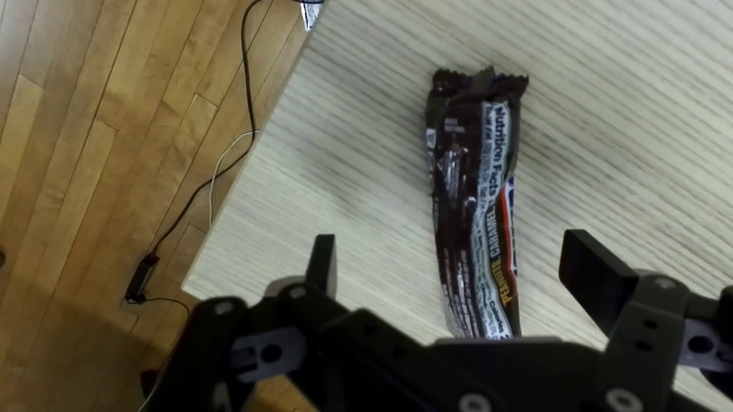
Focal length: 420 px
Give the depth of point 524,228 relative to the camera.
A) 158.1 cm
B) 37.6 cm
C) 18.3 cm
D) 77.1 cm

C

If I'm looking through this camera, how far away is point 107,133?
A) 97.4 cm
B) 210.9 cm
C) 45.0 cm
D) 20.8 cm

A

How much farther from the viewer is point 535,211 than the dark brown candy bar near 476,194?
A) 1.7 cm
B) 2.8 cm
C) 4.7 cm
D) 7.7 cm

B

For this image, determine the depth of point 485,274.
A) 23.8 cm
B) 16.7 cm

B

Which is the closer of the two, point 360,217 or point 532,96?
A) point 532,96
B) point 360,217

A

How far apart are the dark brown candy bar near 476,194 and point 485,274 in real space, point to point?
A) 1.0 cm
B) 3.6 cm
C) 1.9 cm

B

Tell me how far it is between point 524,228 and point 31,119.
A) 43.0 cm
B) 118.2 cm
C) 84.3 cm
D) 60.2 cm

B

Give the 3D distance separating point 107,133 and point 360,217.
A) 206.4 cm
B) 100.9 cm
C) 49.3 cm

B

